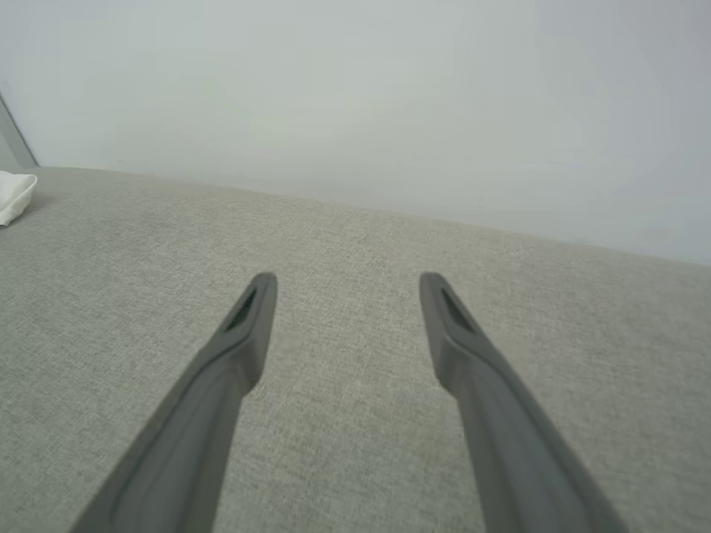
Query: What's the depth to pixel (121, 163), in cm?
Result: Around 66.6 cm.
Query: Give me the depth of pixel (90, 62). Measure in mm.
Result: Pixel (90, 62) sits about 558 mm away.
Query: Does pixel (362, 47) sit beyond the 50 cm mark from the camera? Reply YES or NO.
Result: NO
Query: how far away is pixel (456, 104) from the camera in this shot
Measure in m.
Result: Its depth is about 0.419 m.
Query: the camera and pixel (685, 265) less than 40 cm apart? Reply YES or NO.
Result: YES
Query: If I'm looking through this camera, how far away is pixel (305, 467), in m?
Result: About 0.147 m from the camera.
